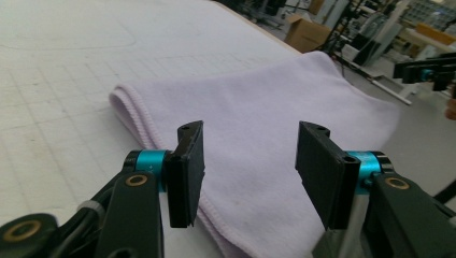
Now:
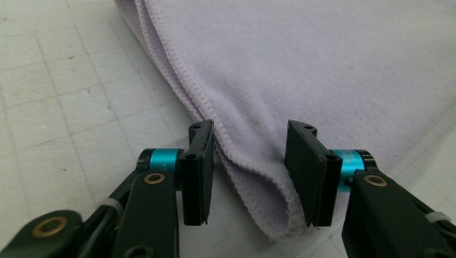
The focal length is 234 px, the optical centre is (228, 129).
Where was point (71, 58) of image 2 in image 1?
[35, 85]
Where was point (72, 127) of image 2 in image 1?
[37, 120]
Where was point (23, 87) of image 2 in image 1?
[0, 99]
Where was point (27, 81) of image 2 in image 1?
[3, 96]
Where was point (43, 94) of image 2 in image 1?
[16, 103]
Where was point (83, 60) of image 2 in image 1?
[44, 86]
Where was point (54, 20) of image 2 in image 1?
[22, 64]
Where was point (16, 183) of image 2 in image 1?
out of view
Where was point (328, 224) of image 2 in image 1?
on the gripper
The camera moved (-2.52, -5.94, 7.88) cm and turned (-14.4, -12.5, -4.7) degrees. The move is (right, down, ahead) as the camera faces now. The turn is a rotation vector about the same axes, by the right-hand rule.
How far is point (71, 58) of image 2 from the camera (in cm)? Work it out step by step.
In image 1: (35, 85)
Lens distortion: small
Corrected for the turn = (35, 85) rotated by (14.4, 12.5, 4.7) degrees = (103, 17)
Disparity in y = 17 − 58 = -41 px
Pixels from centre = 17 − 129 = -112 px
Depth = (focal length × move down − pixels from centre × move ahead) ÷ disparity = (234 × (-5.94) − (-112) × 7.88) ÷ (-41) = (-1389.96 − (-882.56)) ÷ (-41) = -507.4 ÷ (-41) = 12.4 cm
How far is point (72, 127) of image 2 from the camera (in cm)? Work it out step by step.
In image 1: (37, 120)
Lens distortion: small
Corrected for the turn = (37, 120) rotated by (14.4, 12.5, 4.7) degrees = (107, 52)
Disparity in y = 52 − 127 = -75 px
Pixels from centre = 52 − 129 = -77 px
Depth = (focal length × move down − pixels from centre × move ahead) ÷ disparity = (234 × (-5.94) − (-77) × 7.88) ÷ (-75) = (-1389.96 − (-606.76)) ÷ (-75) = -783.2 ÷ (-75) = 10.4 cm
